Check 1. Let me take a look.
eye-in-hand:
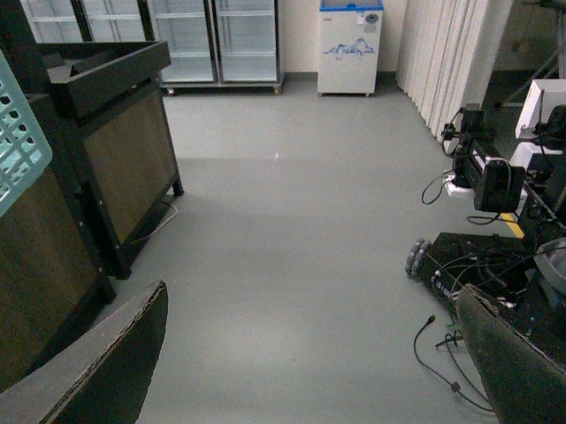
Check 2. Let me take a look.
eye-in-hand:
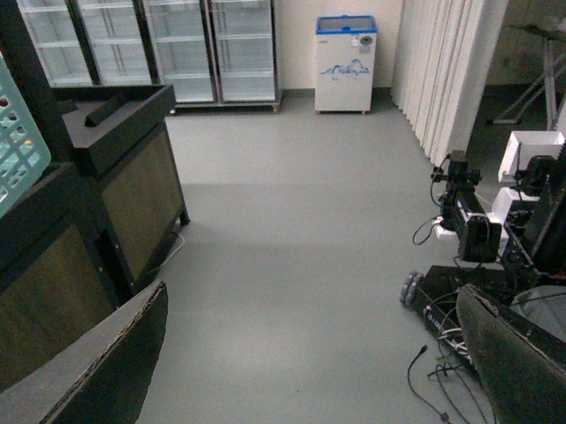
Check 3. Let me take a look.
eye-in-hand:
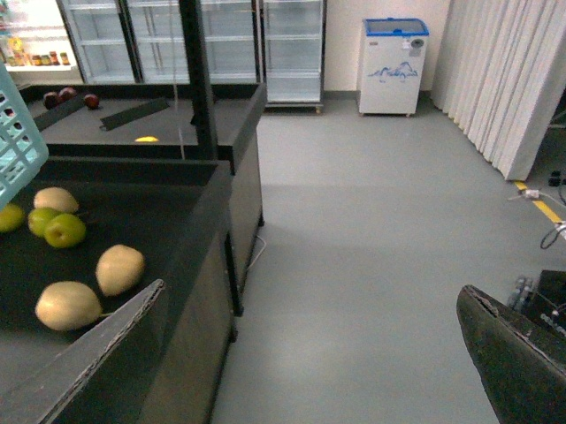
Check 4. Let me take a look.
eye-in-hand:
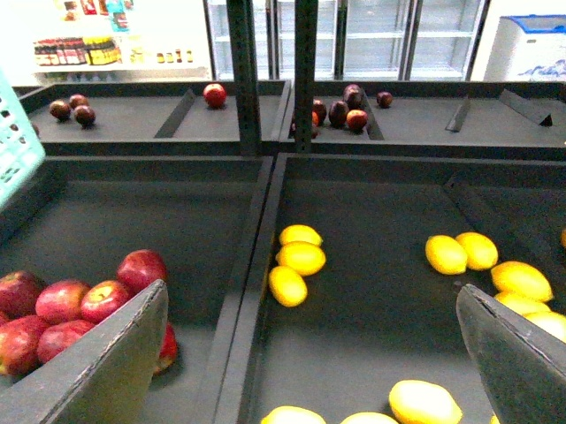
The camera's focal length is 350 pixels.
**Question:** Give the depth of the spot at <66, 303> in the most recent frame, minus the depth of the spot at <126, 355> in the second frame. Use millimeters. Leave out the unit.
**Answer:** 440

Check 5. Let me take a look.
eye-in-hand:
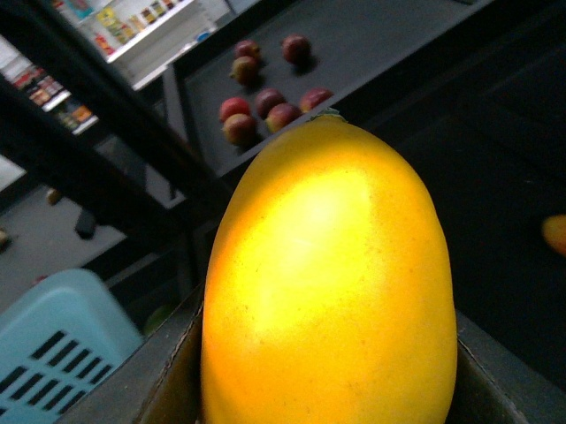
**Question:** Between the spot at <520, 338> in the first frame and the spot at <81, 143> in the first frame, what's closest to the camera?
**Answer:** spot at <520, 338> in the first frame

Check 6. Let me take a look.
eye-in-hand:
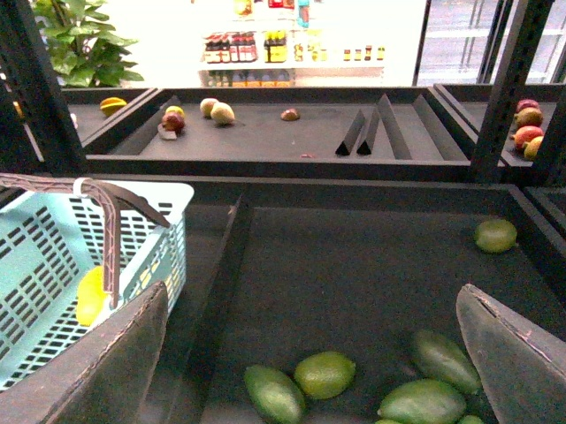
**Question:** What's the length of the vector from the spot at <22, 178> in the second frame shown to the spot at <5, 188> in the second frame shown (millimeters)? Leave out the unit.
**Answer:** 45

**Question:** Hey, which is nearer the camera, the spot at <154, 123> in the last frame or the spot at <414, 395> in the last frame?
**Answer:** spot at <414, 395> in the last frame

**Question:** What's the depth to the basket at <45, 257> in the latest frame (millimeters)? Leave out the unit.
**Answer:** 606

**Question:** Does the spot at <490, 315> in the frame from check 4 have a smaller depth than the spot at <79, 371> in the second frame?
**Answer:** No

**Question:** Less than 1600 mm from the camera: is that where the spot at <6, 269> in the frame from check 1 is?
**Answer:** Yes

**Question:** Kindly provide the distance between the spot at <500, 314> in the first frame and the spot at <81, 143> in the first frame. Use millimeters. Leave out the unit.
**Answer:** 1151

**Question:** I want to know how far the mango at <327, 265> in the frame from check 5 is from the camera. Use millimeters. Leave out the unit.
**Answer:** 62

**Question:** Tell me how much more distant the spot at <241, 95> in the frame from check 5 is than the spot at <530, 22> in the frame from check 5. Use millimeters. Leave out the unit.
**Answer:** 410

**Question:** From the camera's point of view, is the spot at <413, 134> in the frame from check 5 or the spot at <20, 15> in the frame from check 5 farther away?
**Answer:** spot at <413, 134> in the frame from check 5

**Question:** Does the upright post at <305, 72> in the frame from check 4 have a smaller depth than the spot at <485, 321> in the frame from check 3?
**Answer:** No

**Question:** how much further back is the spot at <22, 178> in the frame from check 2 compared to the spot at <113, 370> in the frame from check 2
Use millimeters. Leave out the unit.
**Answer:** 451

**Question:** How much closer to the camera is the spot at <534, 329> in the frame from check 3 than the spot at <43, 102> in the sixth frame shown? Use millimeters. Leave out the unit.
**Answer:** 744

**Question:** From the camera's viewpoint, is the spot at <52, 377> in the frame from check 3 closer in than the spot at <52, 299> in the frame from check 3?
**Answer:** Yes

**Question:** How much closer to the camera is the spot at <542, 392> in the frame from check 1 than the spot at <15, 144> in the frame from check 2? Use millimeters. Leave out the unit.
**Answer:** 395

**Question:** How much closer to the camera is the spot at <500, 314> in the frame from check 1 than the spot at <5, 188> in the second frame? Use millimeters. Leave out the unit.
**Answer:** 400

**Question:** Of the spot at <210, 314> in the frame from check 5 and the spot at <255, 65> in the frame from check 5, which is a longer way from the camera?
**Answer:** spot at <255, 65> in the frame from check 5

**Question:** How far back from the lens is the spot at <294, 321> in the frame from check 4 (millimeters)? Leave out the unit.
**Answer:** 587

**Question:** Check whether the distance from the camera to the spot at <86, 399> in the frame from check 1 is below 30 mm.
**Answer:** No

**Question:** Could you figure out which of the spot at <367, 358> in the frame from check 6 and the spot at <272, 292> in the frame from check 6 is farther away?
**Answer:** spot at <272, 292> in the frame from check 6

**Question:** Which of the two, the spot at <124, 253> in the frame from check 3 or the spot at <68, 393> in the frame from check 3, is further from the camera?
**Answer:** spot at <124, 253> in the frame from check 3

